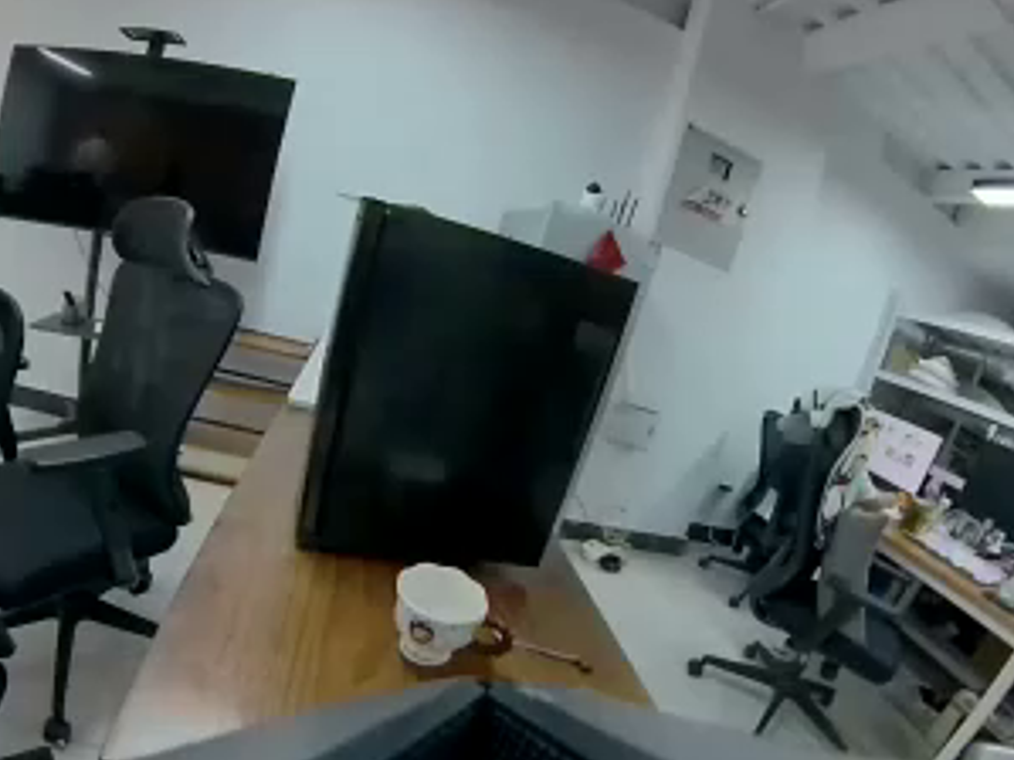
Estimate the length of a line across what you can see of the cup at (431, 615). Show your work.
Actual size ≈ 10.2 cm
Opposite edges: (395, 615), (486, 615)
Size in pixels = 486 − 395 = 91 px
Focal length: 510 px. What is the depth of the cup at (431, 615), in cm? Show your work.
Distance from the camera = focal length × actual size / size in pixels = 510 × 10.2 / 91 = 57.2 cm
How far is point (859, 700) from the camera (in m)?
1.788
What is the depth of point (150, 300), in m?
1.118
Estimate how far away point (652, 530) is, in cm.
273.3
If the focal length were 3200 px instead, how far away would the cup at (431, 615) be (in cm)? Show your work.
Distance from the camera = focal length × actual size / size in pixels = 3200 × 10.2 / 91 = 358.7 cm
